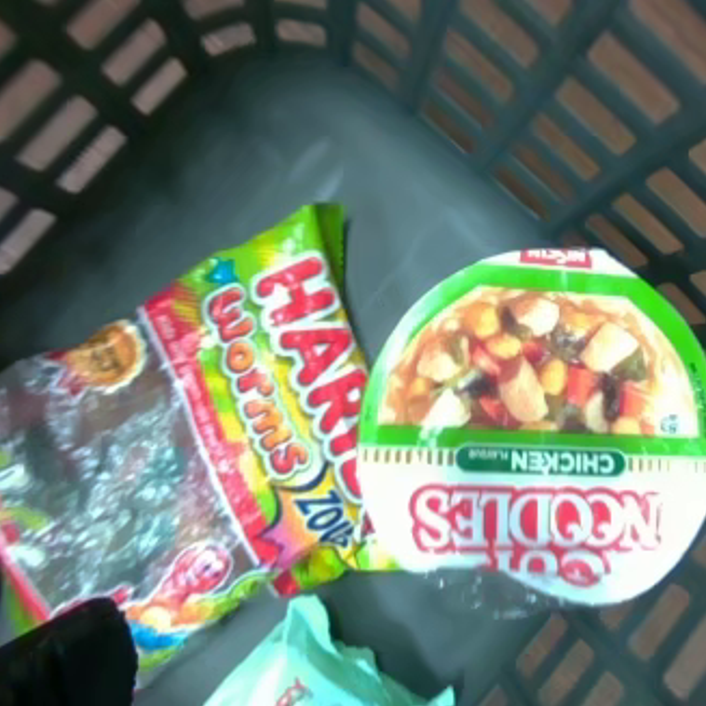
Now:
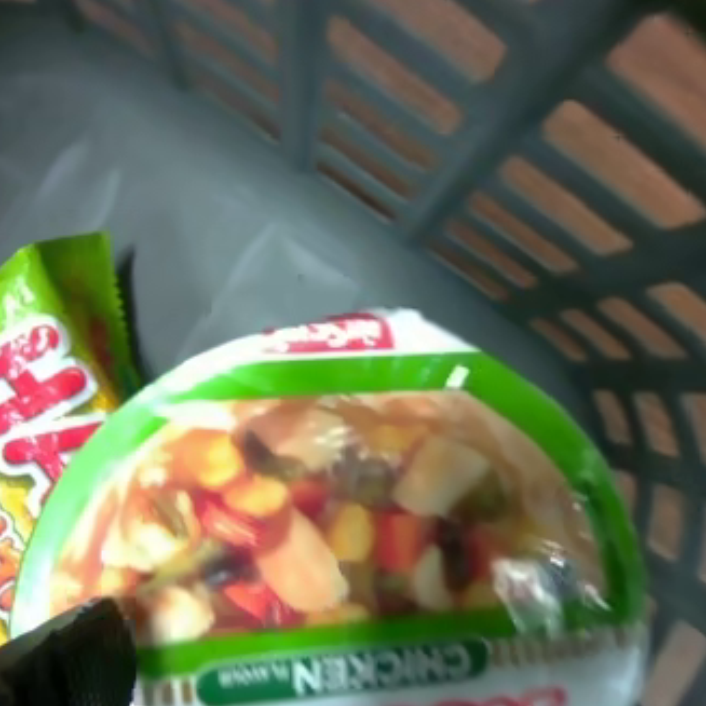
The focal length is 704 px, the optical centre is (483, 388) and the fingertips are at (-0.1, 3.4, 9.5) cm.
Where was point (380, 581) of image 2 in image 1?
[566, 408]
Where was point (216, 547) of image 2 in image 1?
[478, 373]
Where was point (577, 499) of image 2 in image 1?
[687, 374]
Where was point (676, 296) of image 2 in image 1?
out of view
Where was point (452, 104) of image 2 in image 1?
[632, 135]
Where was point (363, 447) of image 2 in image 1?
[567, 325]
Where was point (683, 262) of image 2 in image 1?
out of view
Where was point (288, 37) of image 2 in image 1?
[528, 87]
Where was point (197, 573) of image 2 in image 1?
[465, 387]
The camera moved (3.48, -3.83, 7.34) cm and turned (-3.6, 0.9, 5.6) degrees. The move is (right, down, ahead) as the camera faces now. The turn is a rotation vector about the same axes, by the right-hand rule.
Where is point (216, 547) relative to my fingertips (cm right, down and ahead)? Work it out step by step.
Match in image 1: (478, 373)
Lens distortion: small
Without the rotation = (478, 373) rotated by (3.6, -0.9, -5.6) degrees = (463, 330)
Disparity in x = 463 - 216 = 247 px
Pixels from centre = 463 - 483 = -20 px
Depth = (focal length * move right - pixels from centre * move ahead) / disparity = (704 * 3.48 - (-20) * 7.34) / 247 = (2449.92 - (-146.8)) / 247 = 2596.72 / 247 = 10.5 cm
Right of the camera = (x - centre x) * depth / focal length = (216 - 483) * 10.5 / 704 = -4.0 cm
Down from the camera = (y - centre y) * depth / focal length = (547 - 388) * 10.5 / 704 = 2.4 cm
From the fingertips = (right, down, depth) - fingertips = (-4.0, 2.4, 10.5) - (-0.1, 3.4, 9.5) = (-3.9, -1.0, 1.0) cm
Between the fingers? maybe
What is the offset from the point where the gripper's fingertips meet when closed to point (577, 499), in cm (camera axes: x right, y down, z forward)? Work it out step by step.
Match in image 1: (687, 374)
Lens distortion: small
Without the rotation = (687, 374) rotated by (3.6, -0.9, -5.6) degrees = (671, 311)
Disparity in y = 311 - 499 = -188 px
Pixels from centre = 311 - 388 = -77 px
Depth = (focal length * move down - pixels from centre * move ahead) / disparity = (704 * (-3.83) - (-77) * 7.34) / (-188) = (-2696.32 - (-565.18)) / (-188) = -2131.14 / (-188) = 11.3 cm
Right of the camera = (x - centre x) * depth / focal length = (577 - 483) * 11.3 / 704 = 1.5 cm
Down from the camera = (y - centre y) * depth / focal length = (499 - 388) * 11.3 / 704 = 1.8 cm
From the fingertips = (right, down, depth) - fingertips = (1.5, 1.8, 11.3) - (-0.1, 3.4, 9.5) = (1.6, -1.6, 1.8) cm
Between the fingers? no
